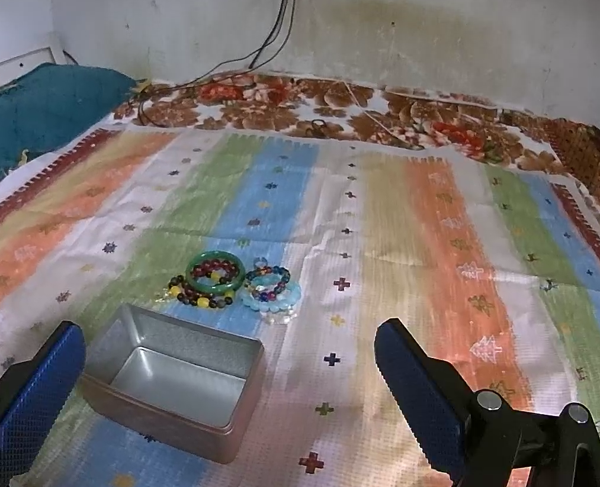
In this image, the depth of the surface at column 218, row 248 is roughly 50 cm.
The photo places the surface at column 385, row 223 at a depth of 56 cm.
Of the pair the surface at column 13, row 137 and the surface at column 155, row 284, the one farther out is the surface at column 13, row 137.
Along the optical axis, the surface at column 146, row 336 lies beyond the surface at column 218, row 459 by 8 cm.
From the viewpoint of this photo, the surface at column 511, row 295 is 45 cm away.
